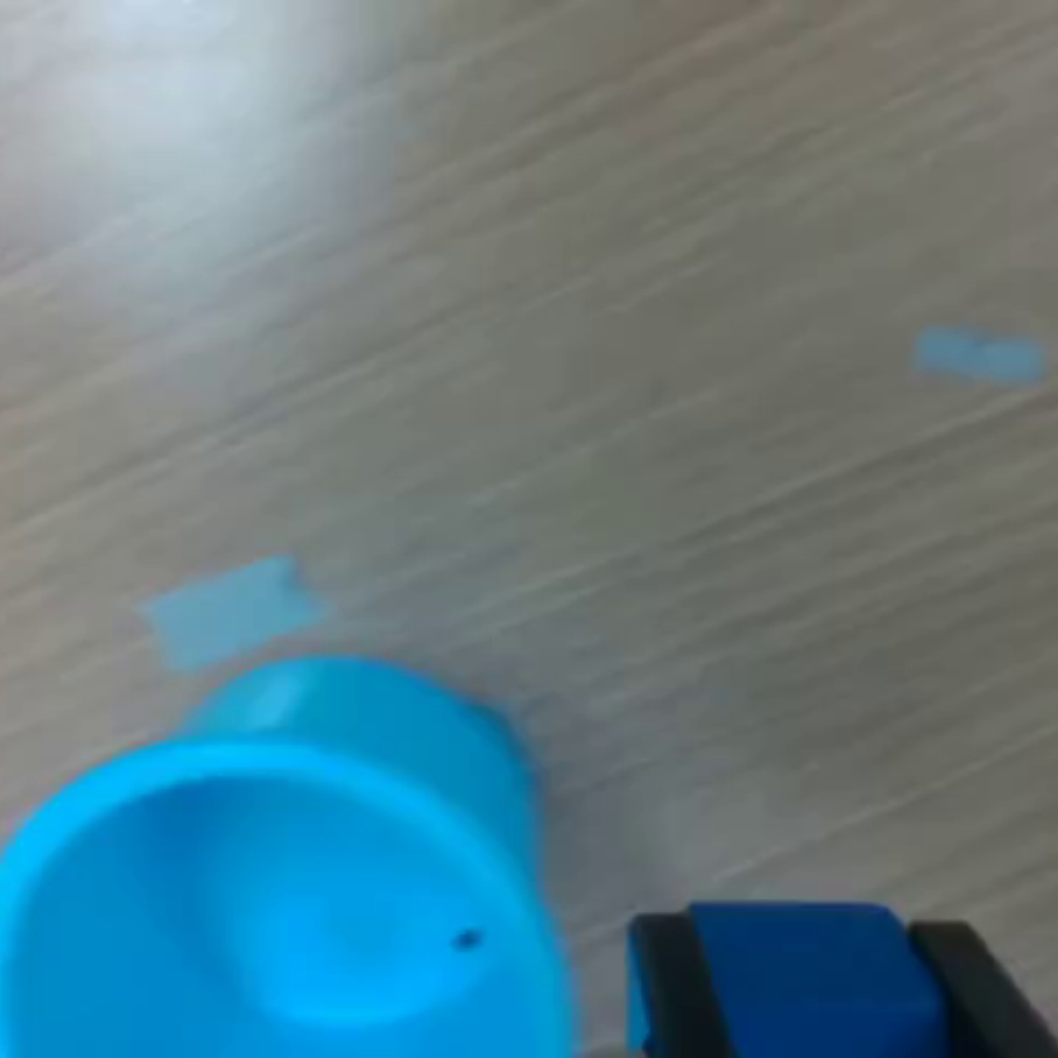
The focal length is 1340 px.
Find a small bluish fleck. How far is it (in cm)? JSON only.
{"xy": [214, 618], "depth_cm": 28.1}
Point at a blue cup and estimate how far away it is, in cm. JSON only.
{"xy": [294, 880], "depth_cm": 28.6}
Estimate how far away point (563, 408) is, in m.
0.268
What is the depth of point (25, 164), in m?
0.262
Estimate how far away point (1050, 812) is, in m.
0.282
